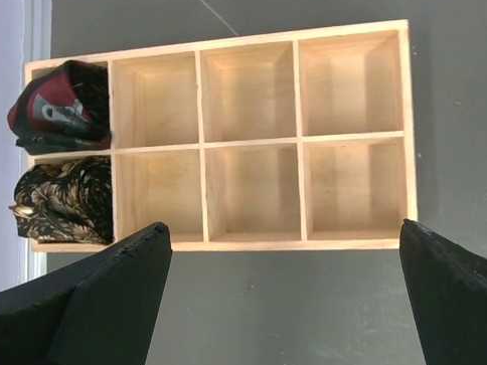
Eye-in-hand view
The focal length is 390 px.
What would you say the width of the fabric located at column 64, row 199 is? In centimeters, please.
7.2 cm

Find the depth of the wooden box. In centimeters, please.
29.0 cm

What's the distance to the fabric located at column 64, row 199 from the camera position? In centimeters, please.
29.1 cm

